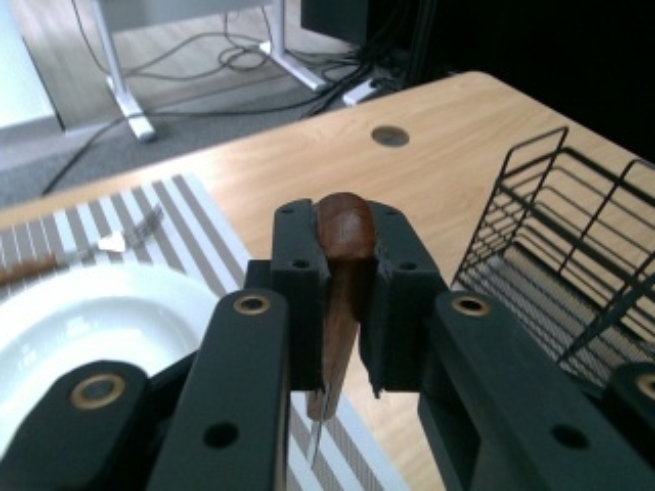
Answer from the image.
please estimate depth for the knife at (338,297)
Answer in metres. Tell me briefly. Maybe 0.10 m.
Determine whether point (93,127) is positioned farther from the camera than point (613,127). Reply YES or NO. YES
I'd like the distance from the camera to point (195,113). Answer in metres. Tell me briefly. The camera is 1.81 m from point (195,113).
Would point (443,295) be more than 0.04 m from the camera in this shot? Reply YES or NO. YES
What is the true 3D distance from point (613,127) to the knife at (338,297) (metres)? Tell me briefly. Just about 1.59 m.
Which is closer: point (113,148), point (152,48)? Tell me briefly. Point (113,148) is closest.
